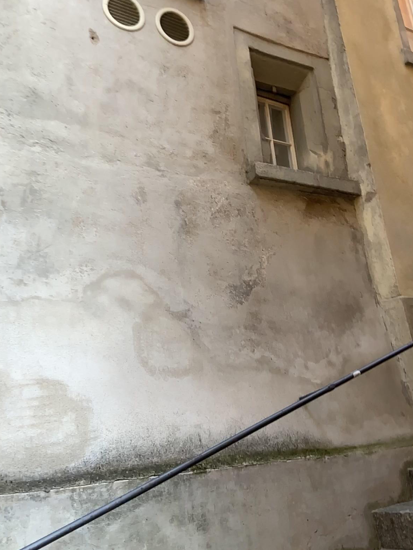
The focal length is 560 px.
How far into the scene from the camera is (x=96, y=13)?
3.08 metres

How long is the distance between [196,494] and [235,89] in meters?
2.35

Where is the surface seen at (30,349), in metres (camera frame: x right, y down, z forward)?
(-0.72, 0.30, 2.30)

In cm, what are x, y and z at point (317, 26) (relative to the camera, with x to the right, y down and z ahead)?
(80, -179, 405)

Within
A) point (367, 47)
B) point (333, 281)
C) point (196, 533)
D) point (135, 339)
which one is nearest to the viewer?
point (196, 533)

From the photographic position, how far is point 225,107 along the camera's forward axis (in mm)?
3381

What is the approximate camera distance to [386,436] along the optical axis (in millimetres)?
2913

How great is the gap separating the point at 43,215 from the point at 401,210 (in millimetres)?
2266

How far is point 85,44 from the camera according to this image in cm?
299

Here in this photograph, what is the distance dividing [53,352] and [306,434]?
4.14 ft

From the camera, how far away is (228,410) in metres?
2.61

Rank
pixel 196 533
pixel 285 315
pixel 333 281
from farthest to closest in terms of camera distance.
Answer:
pixel 333 281
pixel 285 315
pixel 196 533

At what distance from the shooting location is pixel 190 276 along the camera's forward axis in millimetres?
2863

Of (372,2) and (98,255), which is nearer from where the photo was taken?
(98,255)

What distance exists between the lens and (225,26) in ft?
11.7

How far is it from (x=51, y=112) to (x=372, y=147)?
207 centimetres

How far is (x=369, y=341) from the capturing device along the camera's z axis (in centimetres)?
317

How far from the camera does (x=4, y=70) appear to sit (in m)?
2.70

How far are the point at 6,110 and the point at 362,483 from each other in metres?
2.45

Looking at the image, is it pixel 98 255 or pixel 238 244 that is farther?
pixel 238 244

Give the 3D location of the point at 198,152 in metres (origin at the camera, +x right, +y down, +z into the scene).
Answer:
(-0.04, -0.69, 3.19)

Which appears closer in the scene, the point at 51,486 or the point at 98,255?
the point at 51,486

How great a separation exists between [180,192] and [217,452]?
1.37m
